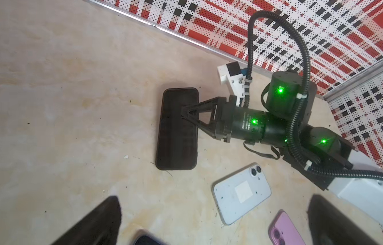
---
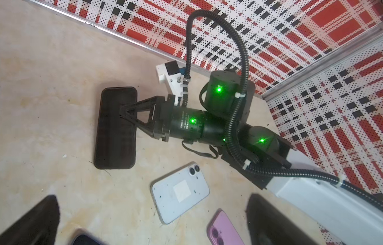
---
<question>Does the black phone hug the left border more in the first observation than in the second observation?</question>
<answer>No</answer>
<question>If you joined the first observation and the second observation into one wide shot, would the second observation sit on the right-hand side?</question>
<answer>Yes</answer>
